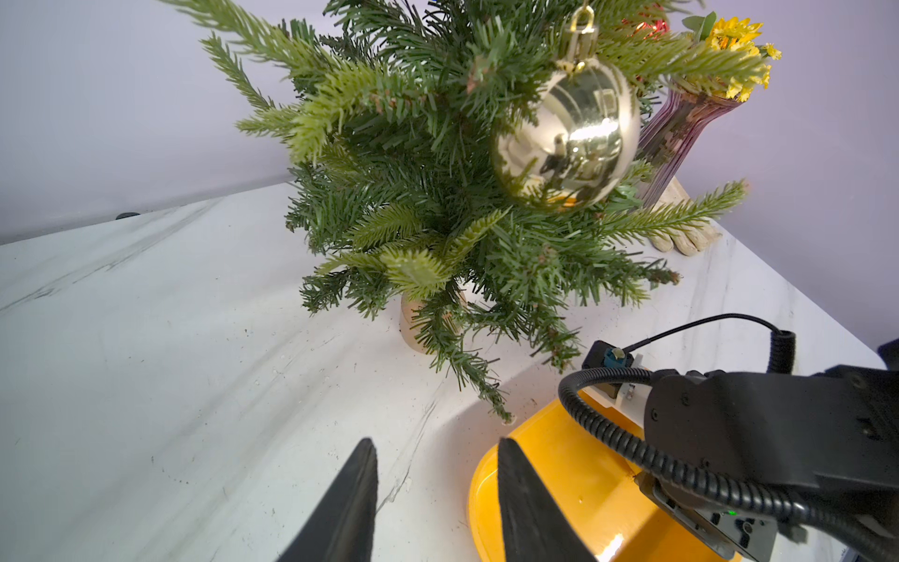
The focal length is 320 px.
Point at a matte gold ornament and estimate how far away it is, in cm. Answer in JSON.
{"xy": [560, 160], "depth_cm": 12.0}
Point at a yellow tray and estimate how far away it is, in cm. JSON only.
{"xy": [619, 523], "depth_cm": 31.1}
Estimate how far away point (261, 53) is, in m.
0.117
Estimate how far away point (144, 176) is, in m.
0.426
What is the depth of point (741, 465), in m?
0.135
